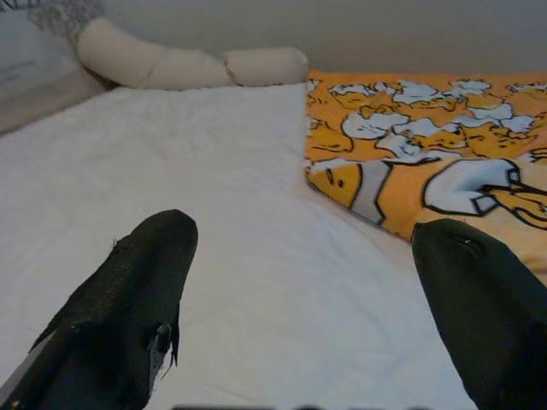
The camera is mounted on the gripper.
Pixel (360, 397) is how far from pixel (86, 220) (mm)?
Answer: About 428 millimetres.
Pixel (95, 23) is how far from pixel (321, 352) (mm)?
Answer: About 1232 millimetres.
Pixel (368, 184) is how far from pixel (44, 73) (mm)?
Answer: About 989 millimetres.
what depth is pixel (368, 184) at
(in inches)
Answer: About 18.3 inches.
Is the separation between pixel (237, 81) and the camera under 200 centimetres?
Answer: Yep.
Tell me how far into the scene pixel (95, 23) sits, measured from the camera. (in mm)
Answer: About 1105 millimetres.
